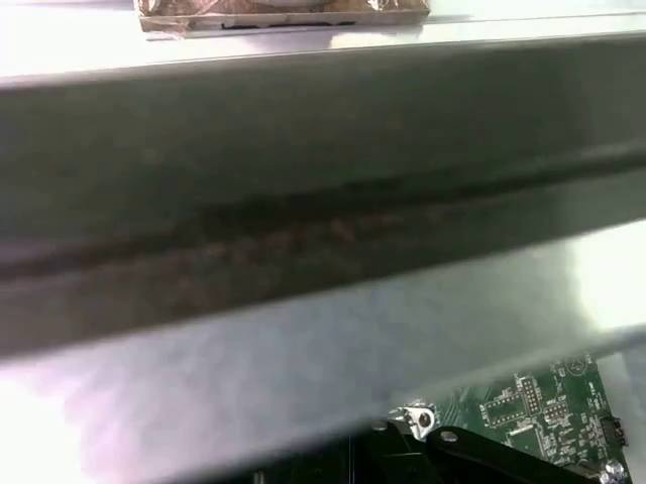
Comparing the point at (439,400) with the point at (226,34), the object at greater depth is the point at (226,34).
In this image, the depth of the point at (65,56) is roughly 192 millimeters.
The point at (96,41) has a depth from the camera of 196 millimeters.
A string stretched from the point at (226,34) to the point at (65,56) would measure 79 millimeters.
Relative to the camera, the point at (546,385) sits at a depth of 187 millimeters.
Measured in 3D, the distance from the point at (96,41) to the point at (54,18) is 22 millimeters.
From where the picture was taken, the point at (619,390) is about 212 millimeters away.
